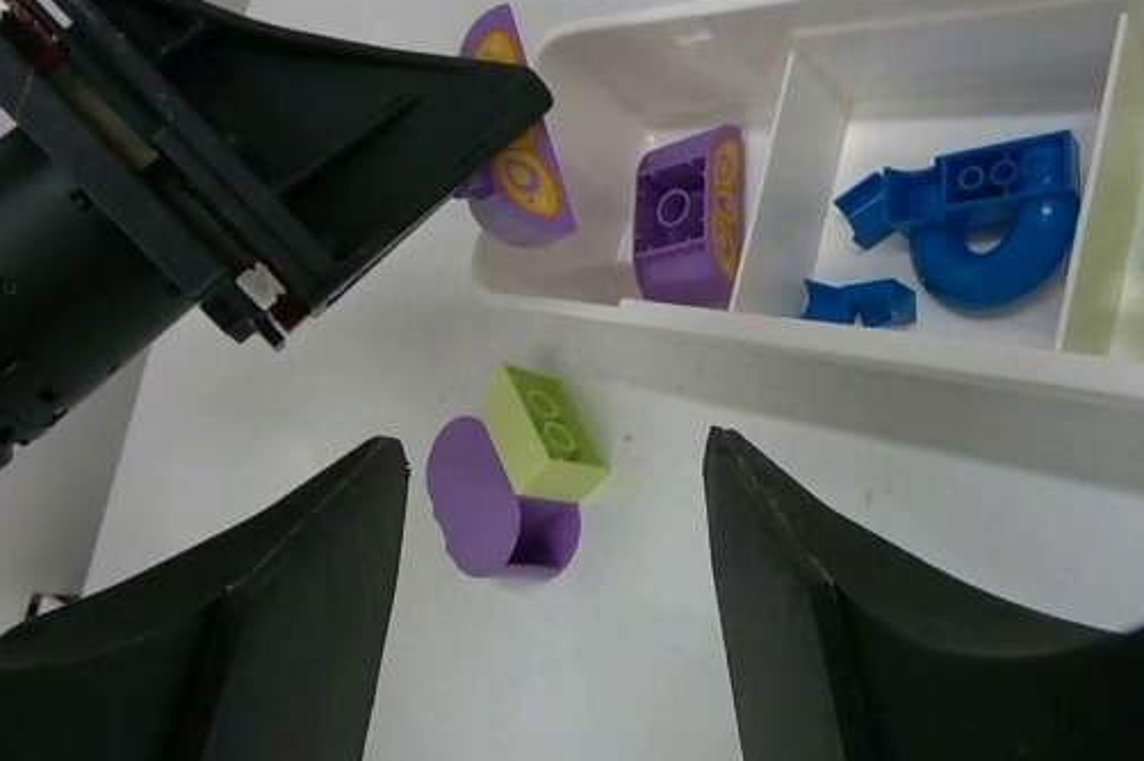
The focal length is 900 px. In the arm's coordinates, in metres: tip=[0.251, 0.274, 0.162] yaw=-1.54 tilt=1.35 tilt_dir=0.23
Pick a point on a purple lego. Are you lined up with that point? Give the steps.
Purple lego: at (689, 181)
Where the gripper would land if lowered straight down: (917, 551)
Error right in the picture ≈ -0.050 m
Error up in the picture ≈ 0.128 m
Picture right, in the arm's axes = (cos(yaw), sin(yaw)) = (cos(-1.54), sin(-1.54)) = (0.031, -1.000)
Picture up, in the arm's axes = (-sin(yaw), cos(yaw)) = (1.000, 0.031)
Move = error right × picture right + error up × picture up = -0.050 × (0.031, -1.000) + 0.128 × (1.000, 0.031) = (0.126, 0.054) m
New position = tip + move = (0.251, 0.274) + (0.126, 0.054) = (0.377, 0.328) m
Distance to move = √(0.126² + 0.054²) = 0.137 m
Lined up (within 0.02 m)? 0.137 ≥ 0.02, so no
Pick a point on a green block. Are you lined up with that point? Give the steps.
Green block: at (552, 461)
Where the gripper would land if lowered straight down: (917, 551)
Error right in the picture ≈ -0.107 m
Error up in the picture ≈ 0.039 m
Picture right, in the arm's axes = (cos(yaw), sin(yaw)) = (cos(-1.54), sin(-1.54)) = (0.031, -1.000)
Picture up, in the arm's axes = (-sin(yaw), cos(yaw)) = (1.000, 0.031)
Move = error right × picture right + error up × picture up = -0.107 × (0.031, -1.000) + 0.039 × (1.000, 0.031) = (0.036, 0.108) m
New position = tip + move = (0.251, 0.274) + (0.036, 0.108) = (0.287, 0.382) m
Distance to move = √(0.036² + 0.108²) = 0.114 m
Lined up (within 0.02 m)? 0.114 ≥ 0.02, so no
